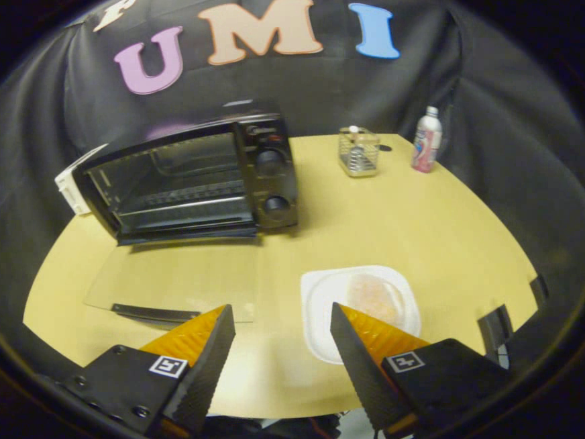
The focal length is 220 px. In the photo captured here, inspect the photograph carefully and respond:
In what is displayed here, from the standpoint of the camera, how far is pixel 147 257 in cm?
30.8

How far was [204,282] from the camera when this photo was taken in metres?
0.280

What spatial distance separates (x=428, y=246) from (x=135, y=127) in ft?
3.180

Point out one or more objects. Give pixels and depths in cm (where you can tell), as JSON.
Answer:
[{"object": "black toaster oven", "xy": [199, 174]}, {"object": "white square plastic plate", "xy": [320, 295], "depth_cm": 26.2}, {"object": "pale yellow table", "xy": [441, 228], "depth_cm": 34.1}]

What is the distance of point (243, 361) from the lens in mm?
197

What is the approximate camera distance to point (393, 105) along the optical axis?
62.7 cm

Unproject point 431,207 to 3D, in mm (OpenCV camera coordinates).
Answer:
(288, -31, 390)

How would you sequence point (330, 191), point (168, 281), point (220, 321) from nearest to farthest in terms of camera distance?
1. point (220, 321)
2. point (168, 281)
3. point (330, 191)

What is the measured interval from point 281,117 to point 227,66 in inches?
20.98

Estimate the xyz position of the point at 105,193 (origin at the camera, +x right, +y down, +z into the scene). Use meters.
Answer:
(-0.302, -0.051, 0.259)

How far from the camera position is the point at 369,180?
1.568ft

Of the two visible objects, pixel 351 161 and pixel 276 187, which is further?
pixel 351 161

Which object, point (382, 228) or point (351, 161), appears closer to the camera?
point (382, 228)

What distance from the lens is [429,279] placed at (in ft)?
0.874

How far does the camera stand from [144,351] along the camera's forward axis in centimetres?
6.1

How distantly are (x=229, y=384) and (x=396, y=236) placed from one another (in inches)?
13.63

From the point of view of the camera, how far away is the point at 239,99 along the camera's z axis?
595 millimetres

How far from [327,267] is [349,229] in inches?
3.69
